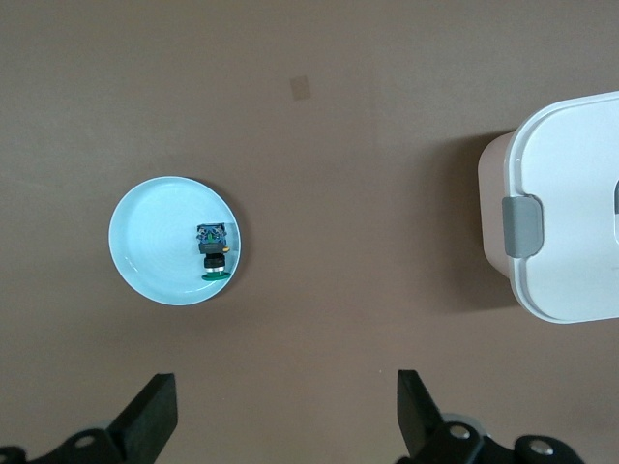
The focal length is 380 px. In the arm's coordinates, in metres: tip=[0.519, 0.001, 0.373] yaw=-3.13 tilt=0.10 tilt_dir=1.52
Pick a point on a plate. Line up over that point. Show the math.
Plate: at (151, 242)
Going straight down, the gripper lands at: (307, 229)
Gap right in the image ≈ -0.225 m
Gap up in the image ≈ -0.014 m
Image right, in the arm's axes = (cos(yaw), sin(yaw)) = (cos(-3.13), sin(-3.13)) = (-1.000, -0.012)
Image up, in the arm's axes = (-sin(yaw), cos(yaw)) = (0.012, -1.000)
Move = gap right × image right + gap up × image up = -0.225 × (-1.000, -0.012) + (-0.014) × (0.012, -1.000) = (0.225, 0.017) m
Goal = tip + move = (0.519, 0.001) + (0.225, 0.017) = (0.744, 0.018) m
Length of the move = √(0.225² + 0.017²) = 0.226 m
Lined up before moving (within 0.02 m)? 0.226 ≥ 0.02, so no
